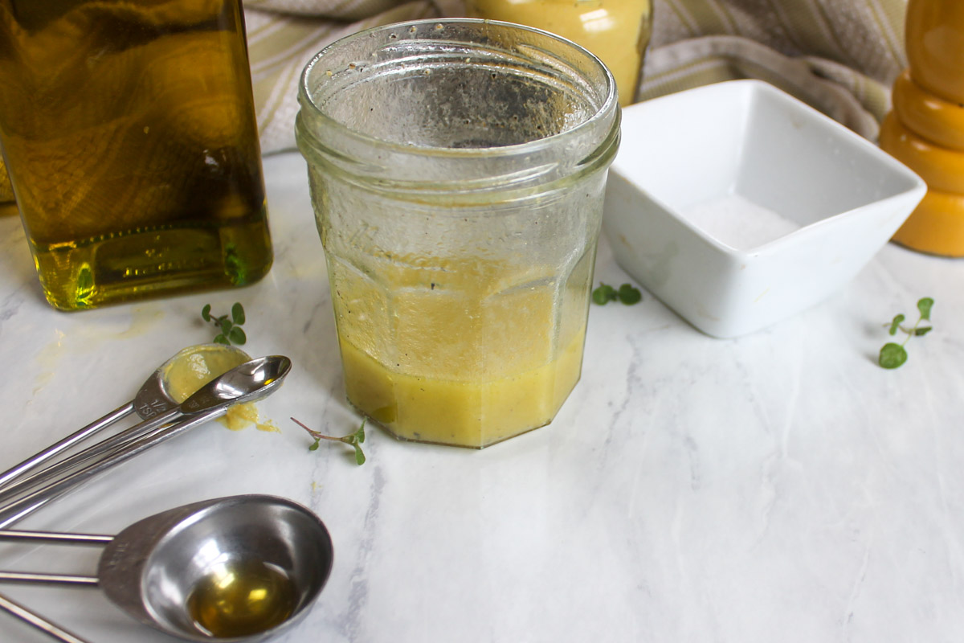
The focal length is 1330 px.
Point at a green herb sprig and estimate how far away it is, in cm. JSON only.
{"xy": [346, 440], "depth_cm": 34.7}
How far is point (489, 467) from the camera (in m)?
0.345
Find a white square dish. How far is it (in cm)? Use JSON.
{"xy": [748, 204], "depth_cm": 43.4}
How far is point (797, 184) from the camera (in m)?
0.432
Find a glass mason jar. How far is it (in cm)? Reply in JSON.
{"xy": [458, 219], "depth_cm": 30.8}
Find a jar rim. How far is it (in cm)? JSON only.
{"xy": [445, 150], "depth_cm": 29.5}
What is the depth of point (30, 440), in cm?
34.6
